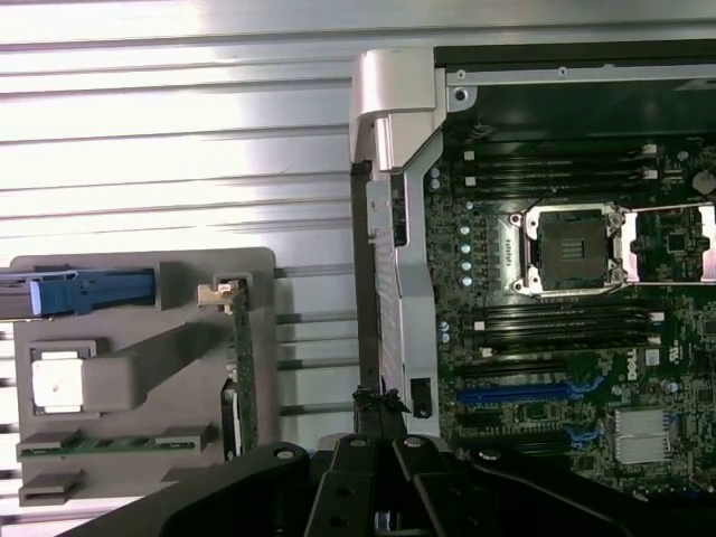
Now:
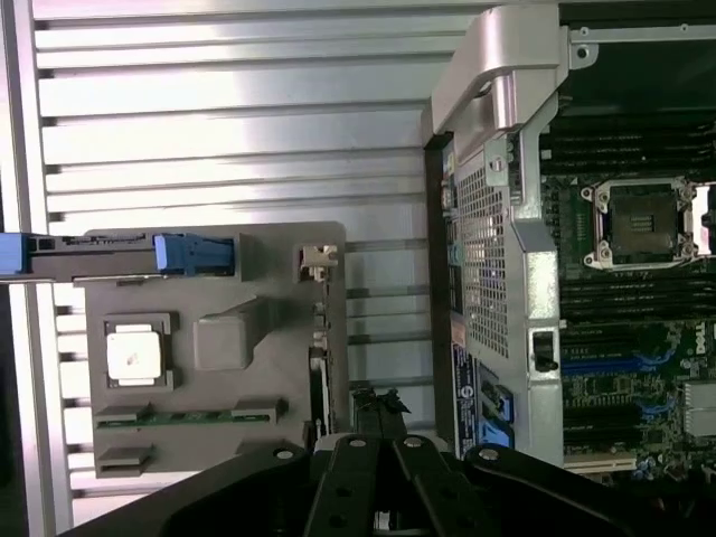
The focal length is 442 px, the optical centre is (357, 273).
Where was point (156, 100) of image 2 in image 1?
[84, 125]
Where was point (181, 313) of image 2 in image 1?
[110, 339]
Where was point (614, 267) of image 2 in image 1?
[544, 294]
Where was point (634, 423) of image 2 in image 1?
[565, 450]
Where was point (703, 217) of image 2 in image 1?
[632, 243]
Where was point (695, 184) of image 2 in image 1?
[624, 209]
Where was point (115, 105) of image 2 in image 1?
[44, 131]
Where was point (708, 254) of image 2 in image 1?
[637, 281]
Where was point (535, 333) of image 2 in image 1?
[412, 380]
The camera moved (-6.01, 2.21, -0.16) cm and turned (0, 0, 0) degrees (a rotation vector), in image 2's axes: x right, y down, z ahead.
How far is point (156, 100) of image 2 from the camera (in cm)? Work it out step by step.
Match in image 1: (84, 125)
Lens distortion: small
Without the rotation = (84, 125) rotated by (0, 0, 0) degrees = (84, 125)
Shift in x = 84 - 156 = -72 px
Pixels from centre = 84 - 357 = -273 px
Depth = (focal length * move right - pixels from centre * move ahead) / shift = (442 * (-6.01) - (-273) * (-0.16)) / (-72) = (-2656.42 - 43.68) / (-72) = -2700.1 / (-72) = 37.5 cm
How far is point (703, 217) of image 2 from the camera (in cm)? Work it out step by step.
Match in image 1: (632, 243)
Lens distortion: small
Without the rotation = (632, 243) rotated by (0, 0, 0) degrees = (632, 243)
Shift in x = 632 - 703 = -71 px
Pixels from centre = 632 - 357 = 275 px
Depth = (focal length * move right - pixels from centre * move ahead) / shift = (442 * (-6.01) - 275 * (-0.16)) / (-71) = (-2656.42 - (-44)) / (-71) = -2612.42 / (-71) = 36.8 cm
